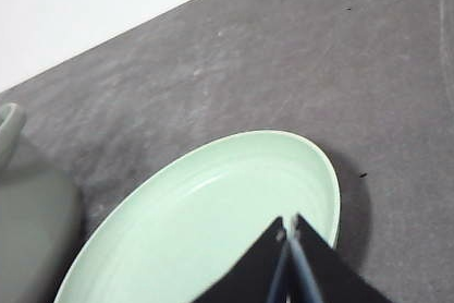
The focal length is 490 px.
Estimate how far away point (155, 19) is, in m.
0.819
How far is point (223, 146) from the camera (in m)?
0.368
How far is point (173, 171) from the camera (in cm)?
37.5
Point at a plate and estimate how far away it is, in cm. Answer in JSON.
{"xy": [189, 221], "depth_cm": 34.8}
